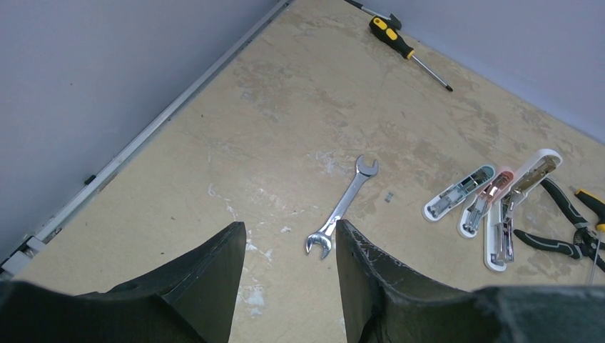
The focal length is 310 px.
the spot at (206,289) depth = 3.4in
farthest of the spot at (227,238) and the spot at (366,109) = the spot at (366,109)
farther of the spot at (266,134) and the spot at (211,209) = the spot at (266,134)
